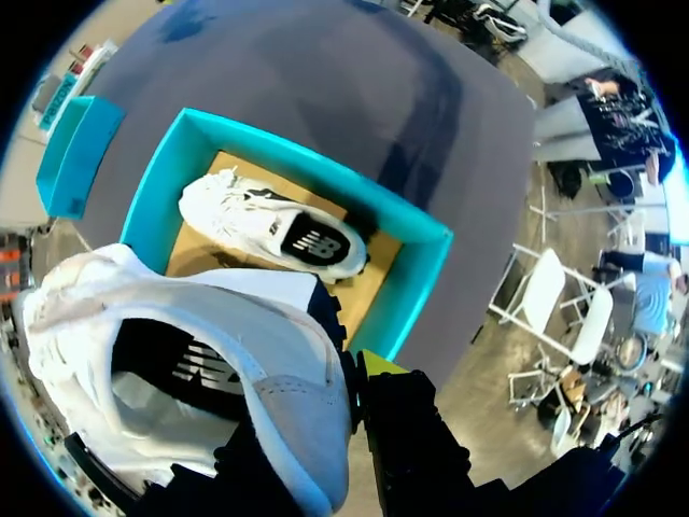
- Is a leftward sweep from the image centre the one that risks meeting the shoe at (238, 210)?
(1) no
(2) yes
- (2) yes
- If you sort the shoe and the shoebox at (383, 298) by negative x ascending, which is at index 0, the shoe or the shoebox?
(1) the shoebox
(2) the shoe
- (1) the shoebox
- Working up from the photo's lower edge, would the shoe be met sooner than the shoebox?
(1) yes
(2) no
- (2) no
